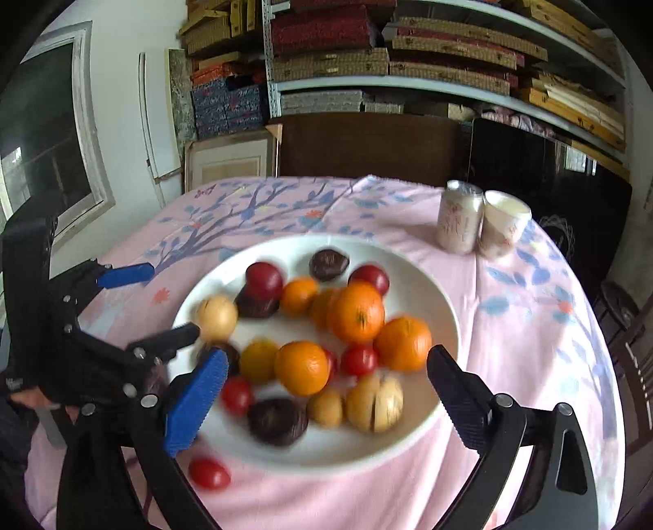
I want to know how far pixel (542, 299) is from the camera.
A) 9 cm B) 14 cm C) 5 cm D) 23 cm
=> D) 23 cm
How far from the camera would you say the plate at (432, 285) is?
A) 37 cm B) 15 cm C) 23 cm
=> C) 23 cm
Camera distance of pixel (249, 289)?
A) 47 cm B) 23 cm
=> B) 23 cm
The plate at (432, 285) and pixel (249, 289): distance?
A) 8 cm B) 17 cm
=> B) 17 cm
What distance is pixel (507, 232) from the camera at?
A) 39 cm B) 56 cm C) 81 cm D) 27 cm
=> D) 27 cm
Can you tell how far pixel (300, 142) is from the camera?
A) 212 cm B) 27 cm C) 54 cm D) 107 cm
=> D) 107 cm
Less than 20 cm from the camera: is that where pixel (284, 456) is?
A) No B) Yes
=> B) Yes
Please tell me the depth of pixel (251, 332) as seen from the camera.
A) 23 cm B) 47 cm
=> A) 23 cm
